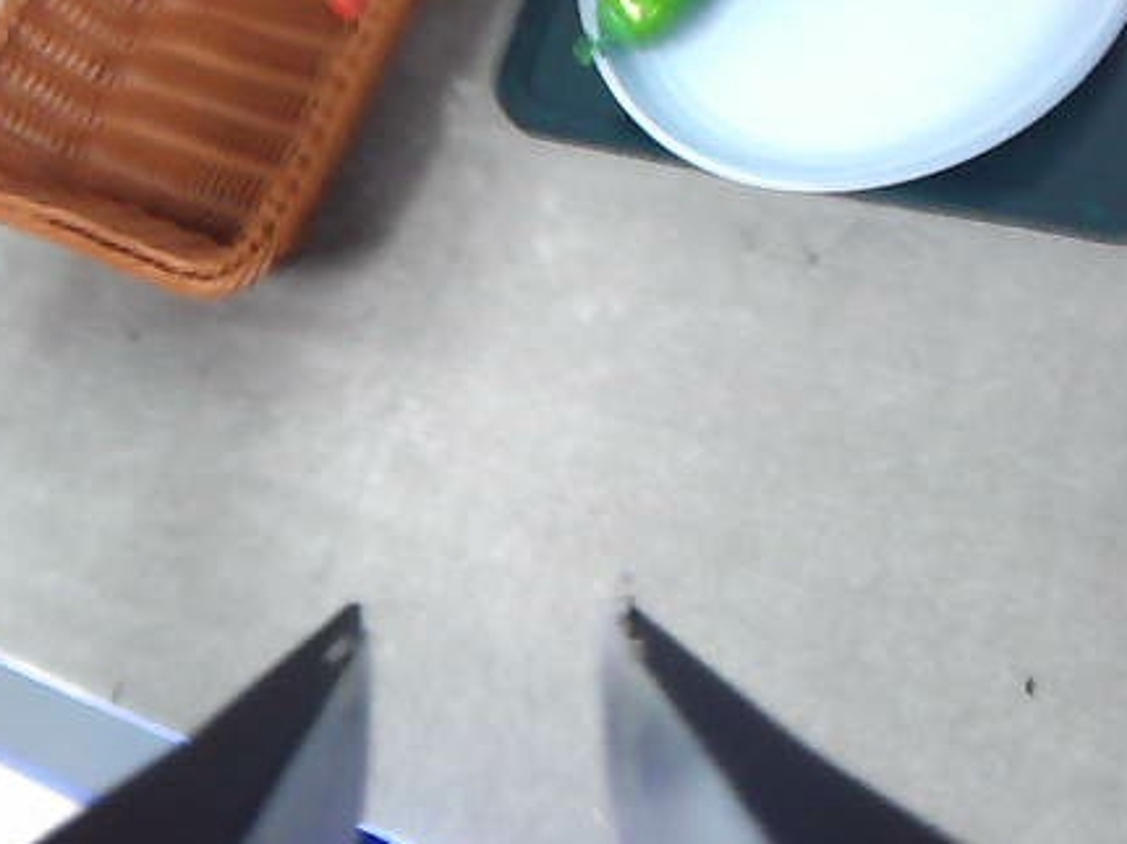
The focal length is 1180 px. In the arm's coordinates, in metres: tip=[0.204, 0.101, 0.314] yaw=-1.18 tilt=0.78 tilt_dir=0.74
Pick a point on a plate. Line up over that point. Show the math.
Plate: at (924, 19)
Spot straight below the gripper: (774, 796)
Gap right in the image ≈ 0.075 m
Gap up in the image ≈ 0.273 m
Image right, in the arm's axes = (cos(yaw), sin(yaw)) = (cos(-1.18), sin(-1.18)) = (0.381, -0.925)
Image up, in the arm's axes = (-sin(yaw), cos(yaw)) = (0.925, 0.381)
Move = gap right × image right + gap up × image up = 0.075 × (0.381, -0.925) + 0.273 × (0.925, 0.381) = (0.281, 0.035) m
Goal = tip + move = (0.204, 0.101) + (0.281, 0.035) = (0.485, 0.136) m
Length of the move = √(0.281² + 0.035²) = 0.283 m
Lined up before moving (within 0.02 m)? 0.283 ≥ 0.02, so no
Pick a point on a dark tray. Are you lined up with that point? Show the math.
Dark tray: at (1115, 163)
Spot straight below the gripper: (774, 796)
Gap right in the image ≈ 0.129 m
Gap up in the image ≈ 0.206 m
Image right, in the arm's axes = (cos(yaw), sin(yaw)) = (cos(-1.18), sin(-1.18)) = (0.381, -0.925)
Image up, in the arm's axes = (-sin(yaw), cos(yaw)) = (0.925, 0.381)
Move = gap right × image right + gap up × image up = 0.129 × (0.381, -0.925) + 0.206 × (0.925, 0.381) = (0.240, -0.041) m
Goal = tip + move = (0.204, 0.101) + (0.240, -0.041) = (0.444, 0.060) m
Length of the move = √(0.240² + (-0.041)²) = 0.243 m
Lined up (within 0.02 m)? 0.243 ≥ 0.02, so no
